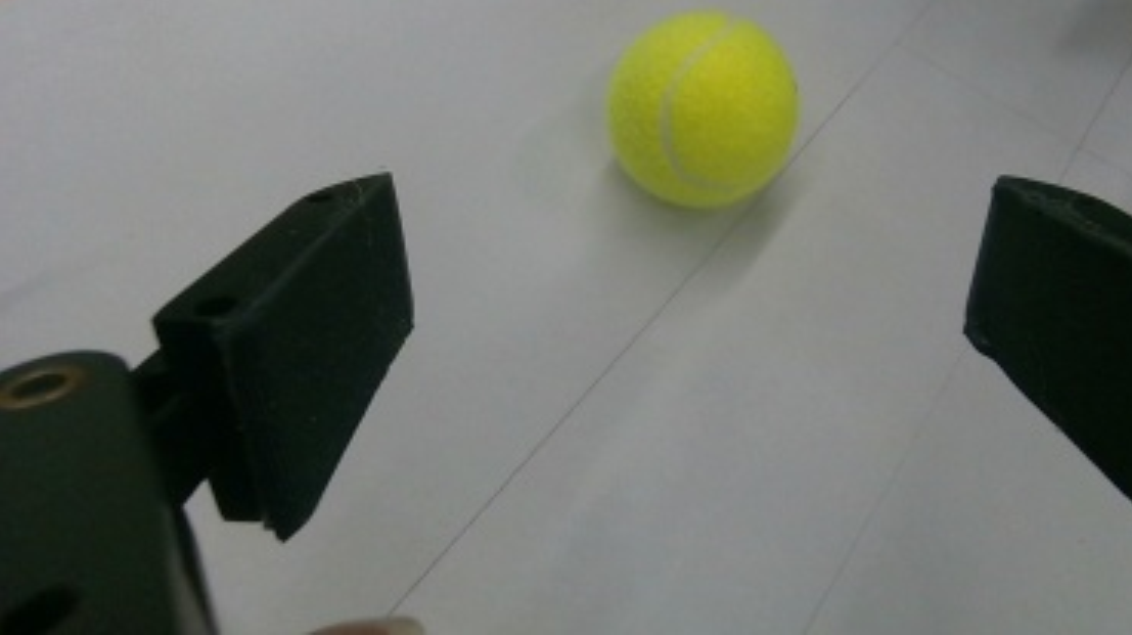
### Along the viewing direction, how far away is the fuzzy yellow-green tennis ball? Round it.
20 centimetres

### For a two-finger grasp, how wide is the fuzzy yellow-green tennis ball? Round it.
6 centimetres

